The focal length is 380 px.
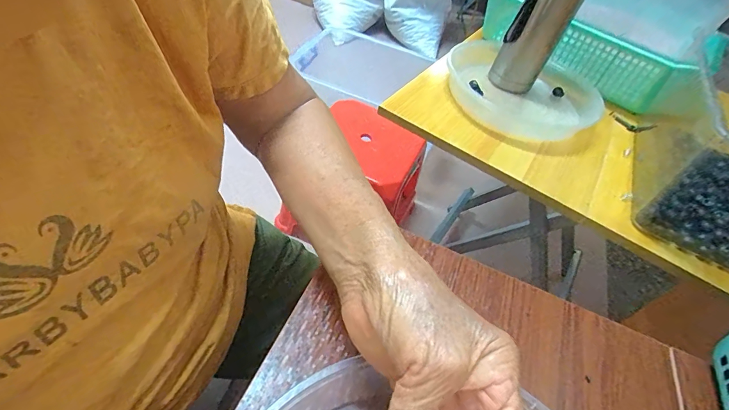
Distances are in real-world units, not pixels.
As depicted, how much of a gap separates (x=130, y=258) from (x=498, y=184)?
3.823ft

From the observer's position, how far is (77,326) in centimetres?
19.7

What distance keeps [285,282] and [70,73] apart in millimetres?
316

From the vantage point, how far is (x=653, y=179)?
19.86 inches

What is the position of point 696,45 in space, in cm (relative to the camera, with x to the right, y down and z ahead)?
(55.7, -26.9, 64.4)

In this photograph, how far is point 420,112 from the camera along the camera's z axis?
62.7cm

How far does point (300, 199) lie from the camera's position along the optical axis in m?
0.266

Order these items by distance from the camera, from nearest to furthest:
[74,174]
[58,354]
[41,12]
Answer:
[41,12]
[74,174]
[58,354]

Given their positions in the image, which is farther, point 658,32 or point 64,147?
point 658,32

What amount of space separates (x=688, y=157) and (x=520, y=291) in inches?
17.61

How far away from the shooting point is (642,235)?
0.446 m

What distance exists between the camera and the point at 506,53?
0.606 meters

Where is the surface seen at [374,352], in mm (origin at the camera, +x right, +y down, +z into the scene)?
(5, 77, 197)

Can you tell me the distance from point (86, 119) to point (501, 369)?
8.78 inches

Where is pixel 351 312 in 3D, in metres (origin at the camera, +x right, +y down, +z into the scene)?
(-0.007, 0.058, 0.202)

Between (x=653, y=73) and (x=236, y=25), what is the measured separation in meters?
0.643

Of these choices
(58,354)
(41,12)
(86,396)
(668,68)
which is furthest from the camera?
(668,68)

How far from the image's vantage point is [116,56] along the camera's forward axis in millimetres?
178

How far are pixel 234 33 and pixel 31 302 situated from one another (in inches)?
7.31

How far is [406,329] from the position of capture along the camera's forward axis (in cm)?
17.3

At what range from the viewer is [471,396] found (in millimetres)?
179

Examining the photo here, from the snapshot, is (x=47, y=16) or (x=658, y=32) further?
(x=658, y=32)

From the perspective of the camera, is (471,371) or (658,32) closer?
(471,371)
